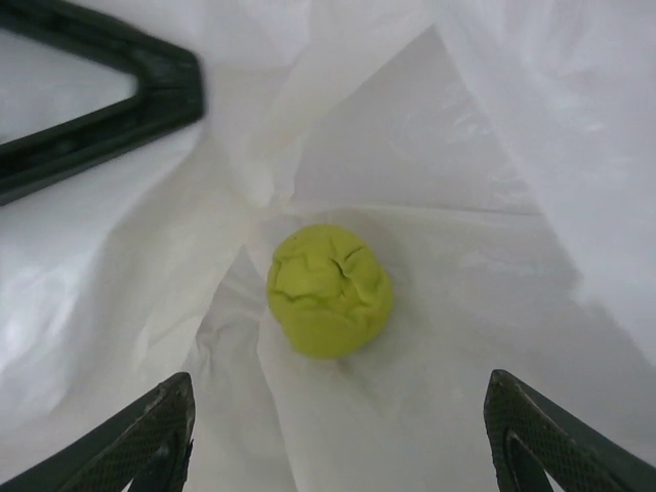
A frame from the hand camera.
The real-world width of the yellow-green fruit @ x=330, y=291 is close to 6.1 cm.
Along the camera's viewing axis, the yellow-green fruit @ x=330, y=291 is 20.1 cm out.
